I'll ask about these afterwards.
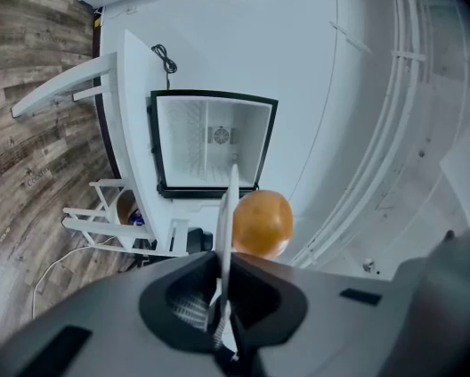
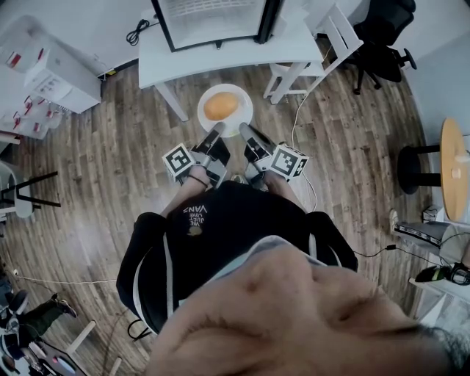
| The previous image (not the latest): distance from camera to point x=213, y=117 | 62 cm |
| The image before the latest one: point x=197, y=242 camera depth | 184 cm |
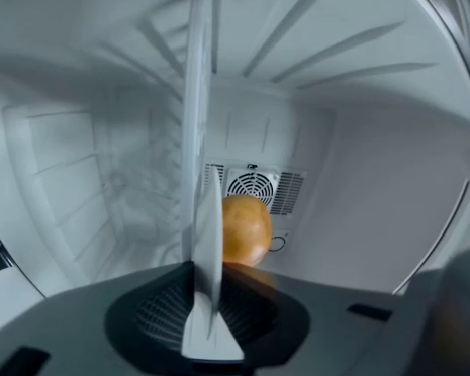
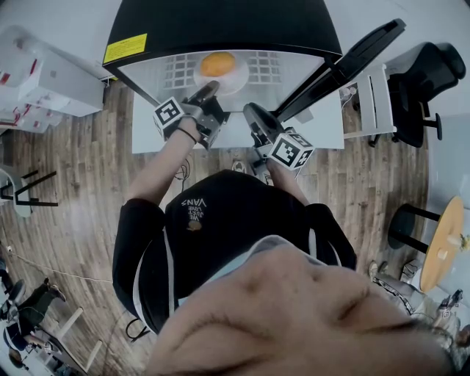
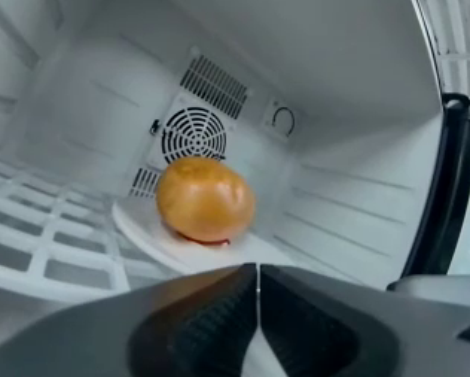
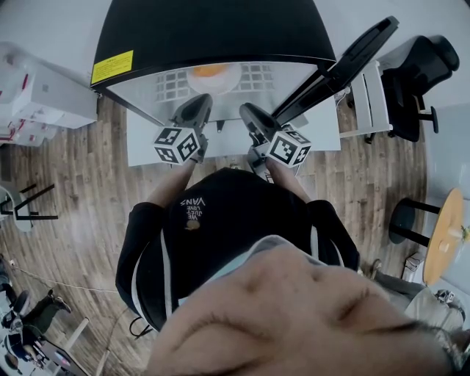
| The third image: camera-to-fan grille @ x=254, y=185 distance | 26 cm |
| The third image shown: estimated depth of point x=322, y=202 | 27 cm |
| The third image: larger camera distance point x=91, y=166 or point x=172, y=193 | point x=172, y=193 |
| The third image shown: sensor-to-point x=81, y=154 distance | 14 cm |
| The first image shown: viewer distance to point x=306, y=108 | 113 cm |
